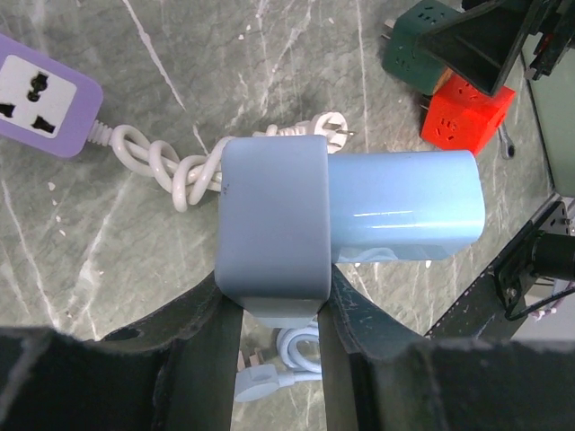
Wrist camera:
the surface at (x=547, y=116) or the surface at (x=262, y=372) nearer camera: The surface at (x=262, y=372).
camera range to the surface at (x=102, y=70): 25.5 cm.
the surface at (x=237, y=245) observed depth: 9.0 cm.
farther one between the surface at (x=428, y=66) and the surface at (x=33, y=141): The surface at (x=428, y=66).
